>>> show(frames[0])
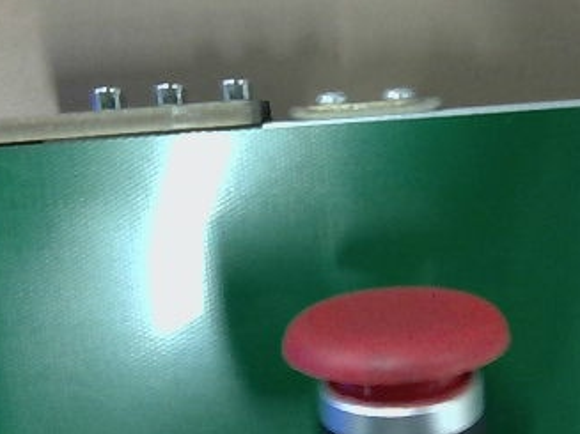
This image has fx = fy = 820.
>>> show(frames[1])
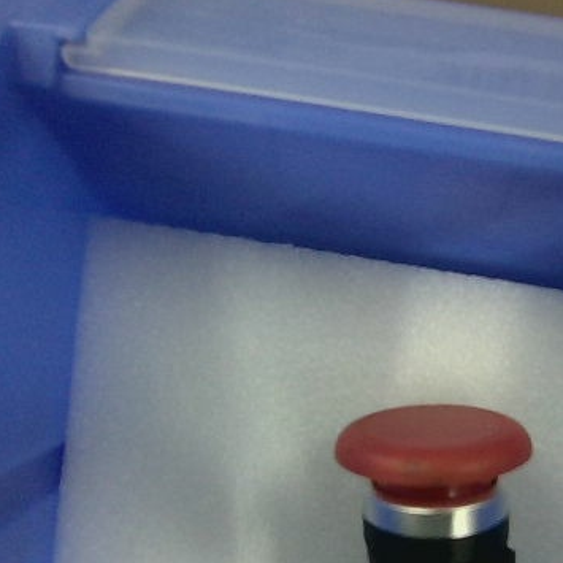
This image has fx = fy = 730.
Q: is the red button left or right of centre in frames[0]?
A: right
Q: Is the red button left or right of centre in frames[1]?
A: right
